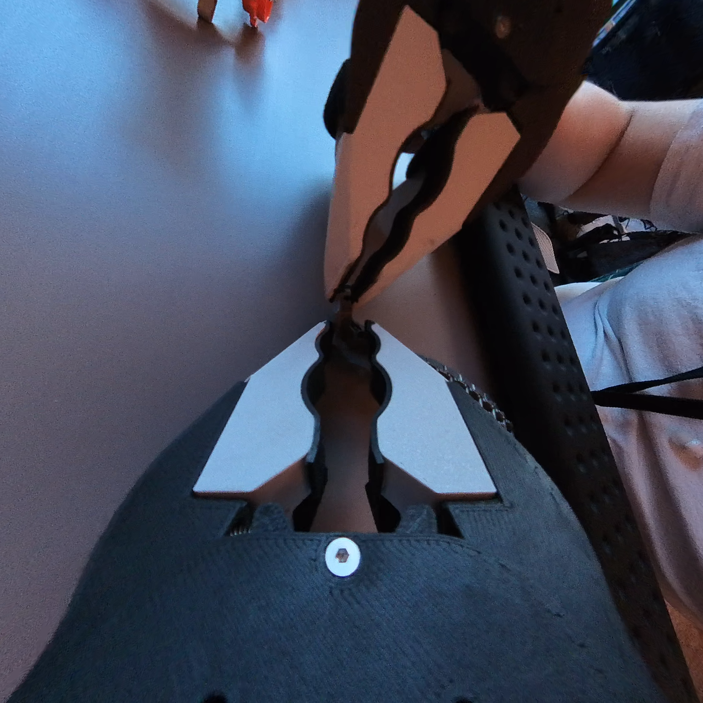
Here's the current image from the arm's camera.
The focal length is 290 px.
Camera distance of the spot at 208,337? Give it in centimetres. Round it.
Maybe 13 centimetres.
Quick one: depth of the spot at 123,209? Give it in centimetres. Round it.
Depth: 13 centimetres.
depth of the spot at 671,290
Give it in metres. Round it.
Maybe 0.25 metres.
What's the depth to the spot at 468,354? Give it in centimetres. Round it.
Maybe 21 centimetres.
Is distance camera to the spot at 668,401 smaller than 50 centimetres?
yes
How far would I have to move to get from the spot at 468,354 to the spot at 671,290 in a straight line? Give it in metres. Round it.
They're about 0.20 metres apart.
